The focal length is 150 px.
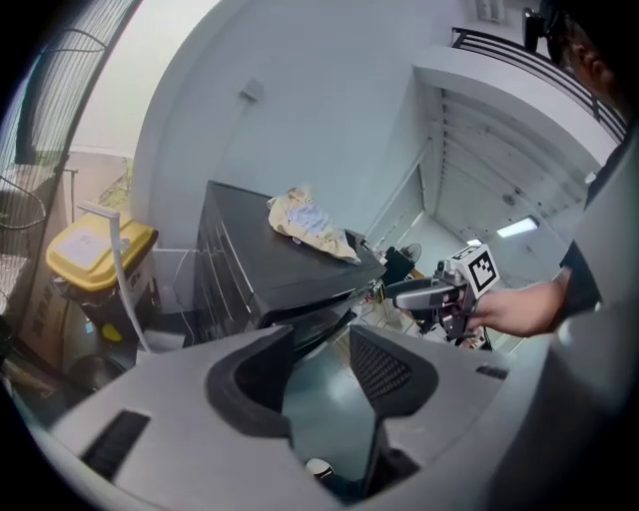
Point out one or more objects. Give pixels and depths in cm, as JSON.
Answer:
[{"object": "machine", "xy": [270, 264], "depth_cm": 24.5}]

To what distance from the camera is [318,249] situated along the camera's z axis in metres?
0.376

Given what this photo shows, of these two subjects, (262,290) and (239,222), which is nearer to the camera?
(262,290)

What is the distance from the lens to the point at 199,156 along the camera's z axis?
0.478 meters

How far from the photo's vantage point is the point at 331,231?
0.452 metres

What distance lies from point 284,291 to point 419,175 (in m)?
3.534

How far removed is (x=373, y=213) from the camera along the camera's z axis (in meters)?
1.966

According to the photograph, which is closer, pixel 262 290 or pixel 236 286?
pixel 262 290

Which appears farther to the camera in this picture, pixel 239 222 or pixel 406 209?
pixel 406 209

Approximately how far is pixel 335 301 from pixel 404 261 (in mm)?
2846

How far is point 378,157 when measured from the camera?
1.230 m

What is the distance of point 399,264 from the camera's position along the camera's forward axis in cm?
268.5

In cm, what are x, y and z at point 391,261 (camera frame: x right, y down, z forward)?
(140.4, 15.2, 279.6)

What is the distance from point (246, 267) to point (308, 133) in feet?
2.862

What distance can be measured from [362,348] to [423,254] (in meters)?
6.070

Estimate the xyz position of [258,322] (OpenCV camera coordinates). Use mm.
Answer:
(-81, 90, 177)

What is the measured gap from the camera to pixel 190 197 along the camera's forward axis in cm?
55.5

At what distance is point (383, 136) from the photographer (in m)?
1.068
